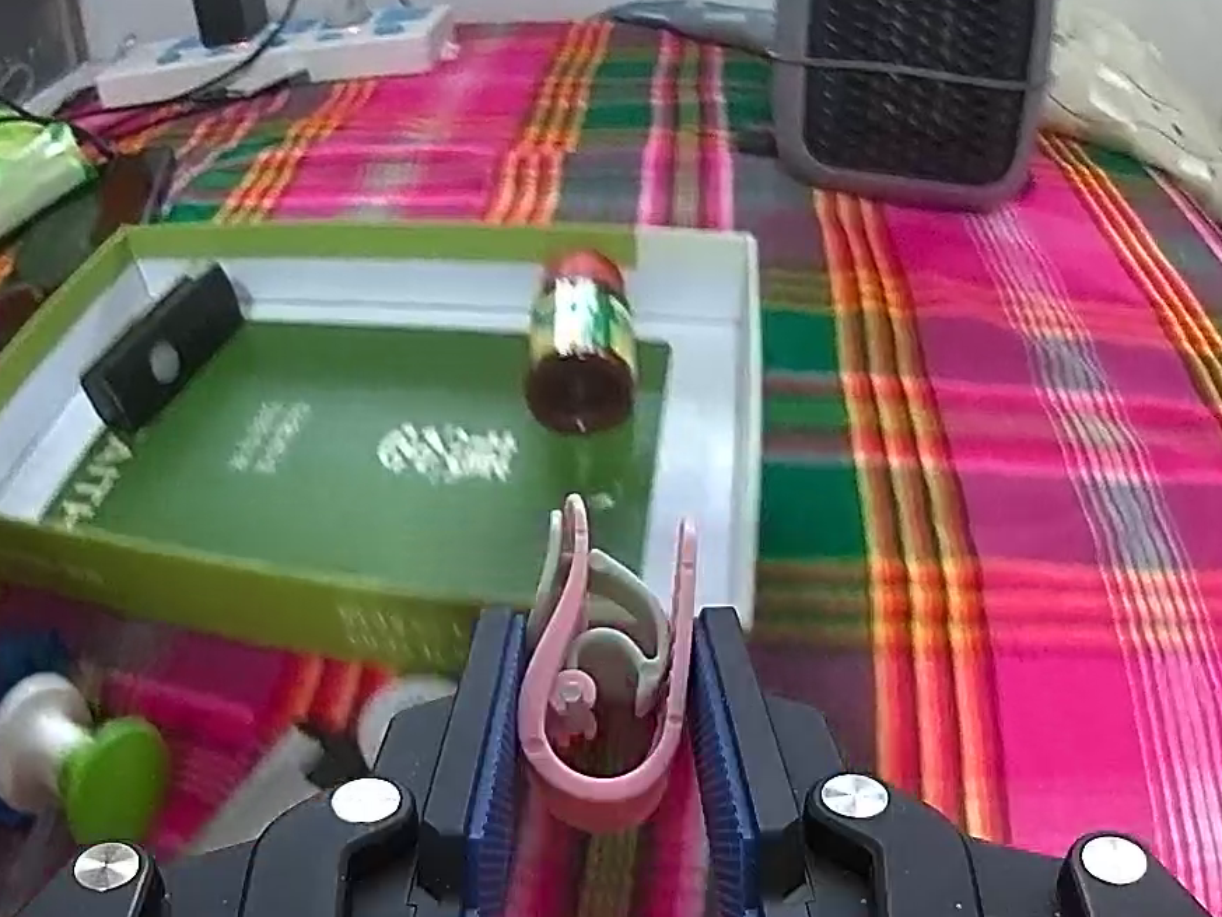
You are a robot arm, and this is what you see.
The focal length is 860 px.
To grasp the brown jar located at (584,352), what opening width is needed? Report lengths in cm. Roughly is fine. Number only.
3

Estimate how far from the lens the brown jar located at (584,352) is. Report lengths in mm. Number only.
228

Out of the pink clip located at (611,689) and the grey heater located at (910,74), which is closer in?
pink clip

